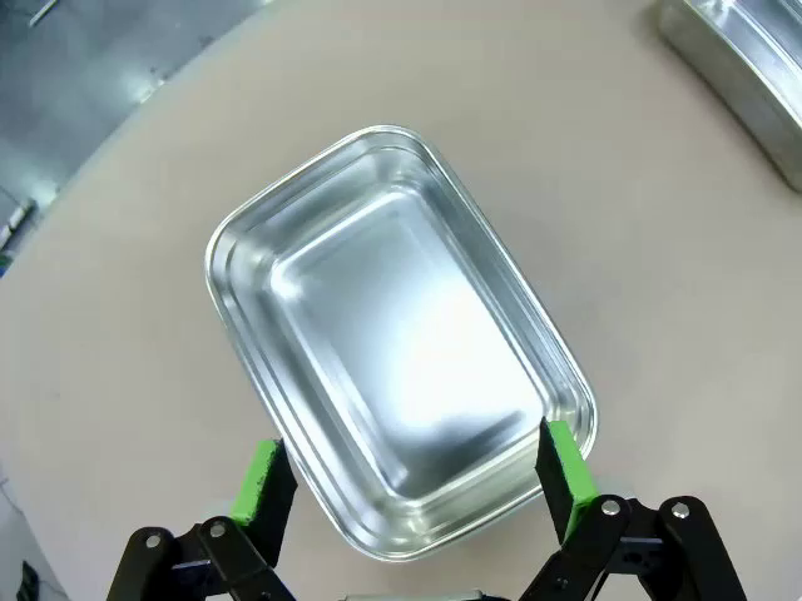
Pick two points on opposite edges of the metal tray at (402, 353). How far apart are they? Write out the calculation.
Physical size ≈ 12.9 cm
Opposite edges: (274, 417), (517, 270)
Size in the image = √((517 - 274)² + (417 - 270)²) = 284 px
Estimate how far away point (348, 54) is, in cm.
27.9
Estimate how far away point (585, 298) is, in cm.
23.9
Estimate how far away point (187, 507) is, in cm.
25.6
